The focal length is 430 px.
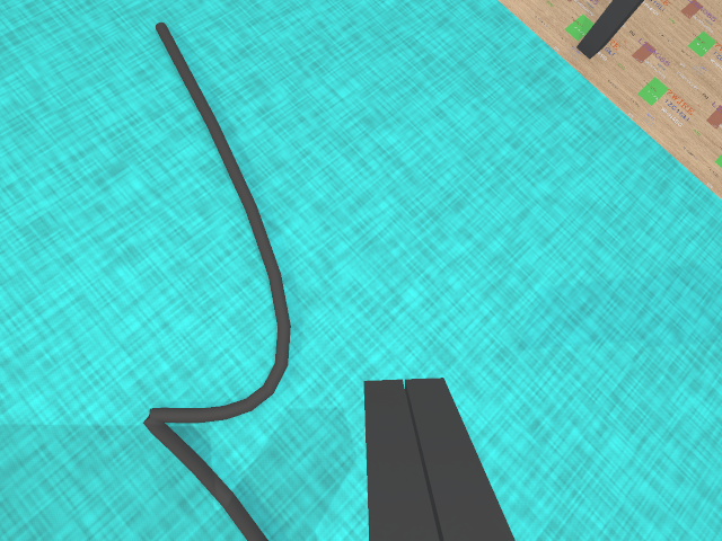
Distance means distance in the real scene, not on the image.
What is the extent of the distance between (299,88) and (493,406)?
165 millimetres

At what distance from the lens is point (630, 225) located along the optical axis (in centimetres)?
20.3

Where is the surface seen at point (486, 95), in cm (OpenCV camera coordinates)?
(6.3, -8.8, 21.4)

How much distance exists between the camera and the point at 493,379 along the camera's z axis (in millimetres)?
174

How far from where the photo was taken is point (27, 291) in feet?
0.529

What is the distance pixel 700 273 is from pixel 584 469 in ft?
0.358

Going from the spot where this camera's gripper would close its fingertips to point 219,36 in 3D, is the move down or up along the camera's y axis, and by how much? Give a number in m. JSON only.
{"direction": "up", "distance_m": 0.149}

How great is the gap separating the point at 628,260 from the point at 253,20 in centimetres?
21.2

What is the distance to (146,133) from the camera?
7.30 inches

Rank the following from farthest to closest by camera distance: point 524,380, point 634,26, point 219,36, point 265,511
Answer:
point 634,26 → point 219,36 → point 524,380 → point 265,511

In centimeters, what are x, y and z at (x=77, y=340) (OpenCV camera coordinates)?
(-10.5, 2.6, 15.9)

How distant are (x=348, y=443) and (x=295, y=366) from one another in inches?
1.37

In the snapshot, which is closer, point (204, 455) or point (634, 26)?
point (204, 455)

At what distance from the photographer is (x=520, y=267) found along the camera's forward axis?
190mm

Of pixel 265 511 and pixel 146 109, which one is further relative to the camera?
pixel 146 109

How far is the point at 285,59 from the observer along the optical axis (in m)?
0.205

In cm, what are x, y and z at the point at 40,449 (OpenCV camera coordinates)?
(-11.0, 6.2, 14.7)

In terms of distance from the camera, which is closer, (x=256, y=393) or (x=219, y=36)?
(x=256, y=393)

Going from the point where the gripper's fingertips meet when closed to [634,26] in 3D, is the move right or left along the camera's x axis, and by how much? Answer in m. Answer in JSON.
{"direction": "right", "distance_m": 0.875}

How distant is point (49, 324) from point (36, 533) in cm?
7.0

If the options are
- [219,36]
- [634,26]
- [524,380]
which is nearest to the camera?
[524,380]

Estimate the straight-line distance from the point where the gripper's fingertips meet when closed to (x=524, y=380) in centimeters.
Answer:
8.5

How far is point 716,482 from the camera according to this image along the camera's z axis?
17.3 centimetres

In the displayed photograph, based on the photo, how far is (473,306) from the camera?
0.182 meters

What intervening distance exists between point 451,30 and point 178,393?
0.706 feet

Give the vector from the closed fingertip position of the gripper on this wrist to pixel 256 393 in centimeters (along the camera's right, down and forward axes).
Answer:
(-4.9, 0.7, 4.5)

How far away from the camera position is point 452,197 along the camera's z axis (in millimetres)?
195
